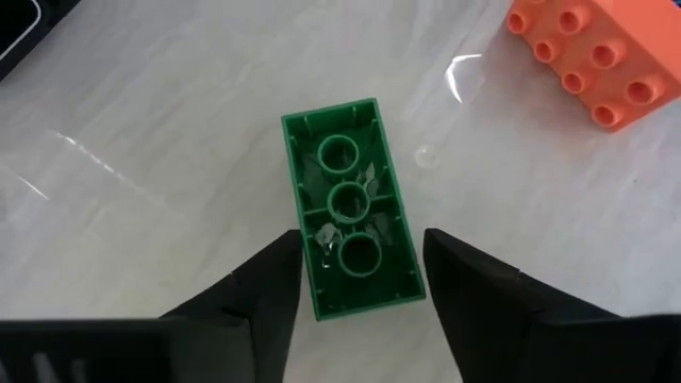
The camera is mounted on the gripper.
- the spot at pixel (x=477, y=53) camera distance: 14.0 cm
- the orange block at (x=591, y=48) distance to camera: 11.2 cm
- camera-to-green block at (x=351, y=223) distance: 10.1 cm
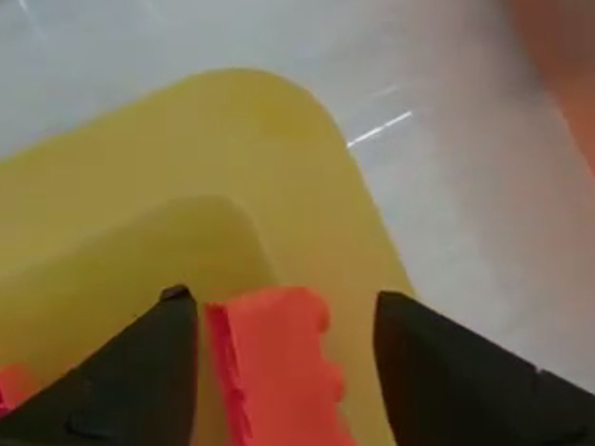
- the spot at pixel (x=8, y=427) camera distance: 5.9 cm
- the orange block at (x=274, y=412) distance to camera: 12.1 cm
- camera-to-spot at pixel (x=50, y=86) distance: 16.4 cm
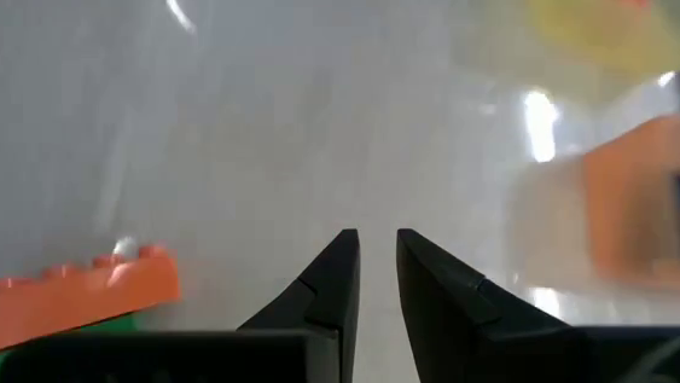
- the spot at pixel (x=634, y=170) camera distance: 28.6 cm
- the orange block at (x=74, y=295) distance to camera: 14.5 cm
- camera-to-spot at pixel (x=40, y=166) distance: 17.6 cm
